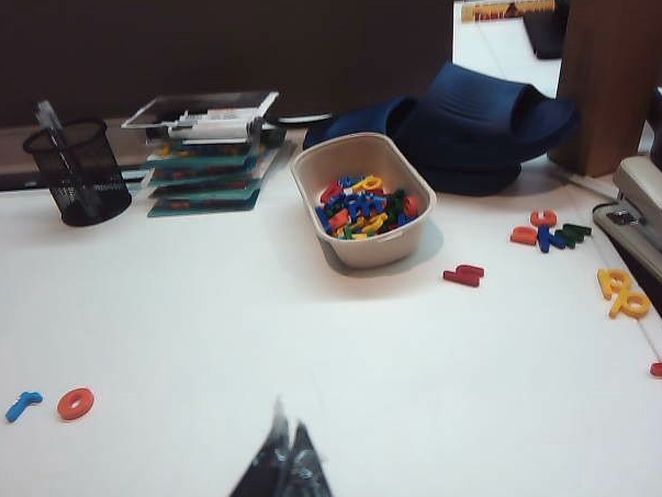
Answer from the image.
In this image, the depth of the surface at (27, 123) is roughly seventy-seven centimetres.
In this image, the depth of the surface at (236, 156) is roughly sixty centimetres.
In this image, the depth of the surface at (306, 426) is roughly thirty-four centimetres.
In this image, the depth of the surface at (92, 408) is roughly thirty-seven centimetres.
